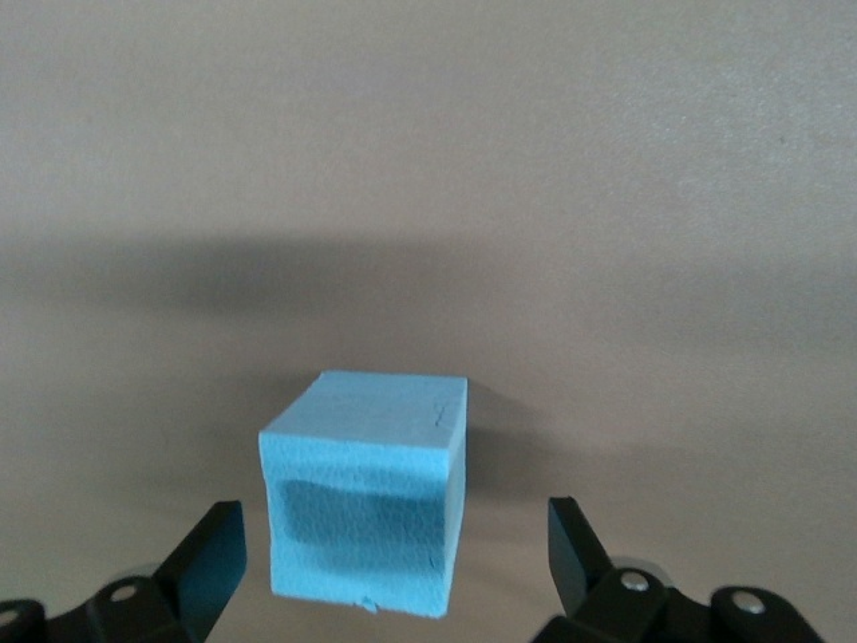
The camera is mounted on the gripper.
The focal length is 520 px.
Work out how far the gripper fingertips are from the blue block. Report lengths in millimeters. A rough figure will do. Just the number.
32
